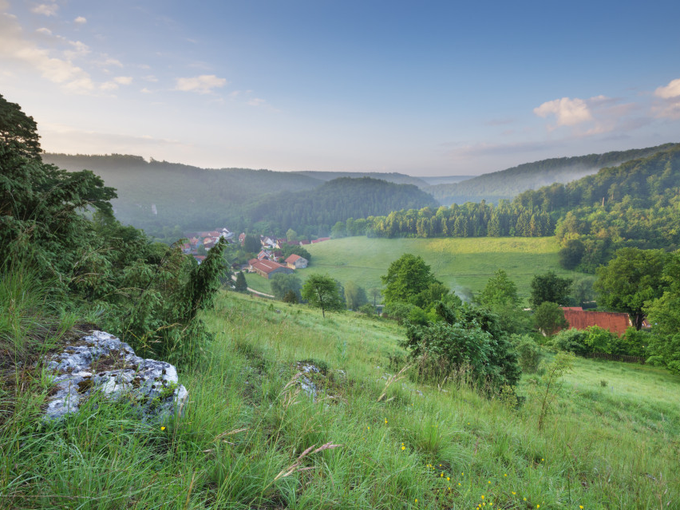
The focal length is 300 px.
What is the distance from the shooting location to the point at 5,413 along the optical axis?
1.88 meters

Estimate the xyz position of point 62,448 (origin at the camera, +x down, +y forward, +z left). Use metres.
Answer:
(1.11, 1.73, 1.58)

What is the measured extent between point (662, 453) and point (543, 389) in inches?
149

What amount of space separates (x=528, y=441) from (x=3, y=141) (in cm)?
967

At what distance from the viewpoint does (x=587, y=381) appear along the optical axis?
1755 cm

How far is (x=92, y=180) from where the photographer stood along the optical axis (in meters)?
5.85

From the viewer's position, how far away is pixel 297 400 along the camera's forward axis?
3.04 metres

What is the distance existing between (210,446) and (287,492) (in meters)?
0.67

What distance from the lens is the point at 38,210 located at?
16.4 feet

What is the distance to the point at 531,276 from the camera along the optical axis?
249 feet

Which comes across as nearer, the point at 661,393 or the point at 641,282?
the point at 661,393

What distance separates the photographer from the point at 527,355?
60.6 feet

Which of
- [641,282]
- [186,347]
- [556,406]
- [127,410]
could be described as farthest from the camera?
[641,282]

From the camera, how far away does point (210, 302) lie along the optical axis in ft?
14.4

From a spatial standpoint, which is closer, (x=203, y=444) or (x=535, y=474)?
(x=203, y=444)

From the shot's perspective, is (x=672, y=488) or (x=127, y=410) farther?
(x=672, y=488)

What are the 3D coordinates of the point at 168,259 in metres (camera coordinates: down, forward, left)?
(0.08, 4.52, 2.57)

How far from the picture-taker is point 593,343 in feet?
103

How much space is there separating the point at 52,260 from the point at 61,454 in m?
4.42

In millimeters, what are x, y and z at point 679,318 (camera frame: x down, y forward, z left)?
(4896, 22101, -26233)

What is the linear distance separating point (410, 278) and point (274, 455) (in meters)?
48.8

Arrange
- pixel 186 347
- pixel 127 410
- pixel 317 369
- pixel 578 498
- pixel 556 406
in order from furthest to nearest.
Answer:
pixel 556 406 > pixel 317 369 > pixel 186 347 > pixel 578 498 > pixel 127 410

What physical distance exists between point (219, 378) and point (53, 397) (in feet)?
5.68
